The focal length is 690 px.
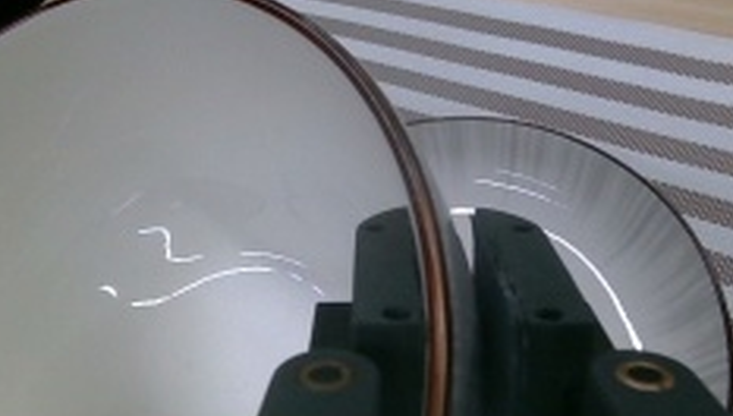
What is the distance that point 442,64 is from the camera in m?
0.332

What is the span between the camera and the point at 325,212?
165mm

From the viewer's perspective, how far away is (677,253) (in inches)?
8.33

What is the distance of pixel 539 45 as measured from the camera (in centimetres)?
32.1

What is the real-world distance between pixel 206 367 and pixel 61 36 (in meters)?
0.092

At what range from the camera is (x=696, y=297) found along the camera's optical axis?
20.2cm

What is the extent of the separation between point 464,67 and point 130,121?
0.190 metres

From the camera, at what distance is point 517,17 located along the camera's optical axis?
1.105 feet

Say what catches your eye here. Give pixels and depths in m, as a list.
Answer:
- plate (596,237): 0.238 m

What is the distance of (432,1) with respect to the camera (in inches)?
14.20

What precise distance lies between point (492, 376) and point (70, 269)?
0.140 meters

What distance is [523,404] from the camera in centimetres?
7.7

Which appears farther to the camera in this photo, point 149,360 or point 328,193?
point 149,360

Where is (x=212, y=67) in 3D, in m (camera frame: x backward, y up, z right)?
(-0.162, 0.033, -0.036)

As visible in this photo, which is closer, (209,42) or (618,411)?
(618,411)

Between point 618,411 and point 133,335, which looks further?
point 133,335

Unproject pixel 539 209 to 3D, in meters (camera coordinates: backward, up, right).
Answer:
(-0.253, -0.001, 0.064)

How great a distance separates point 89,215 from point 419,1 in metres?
0.235
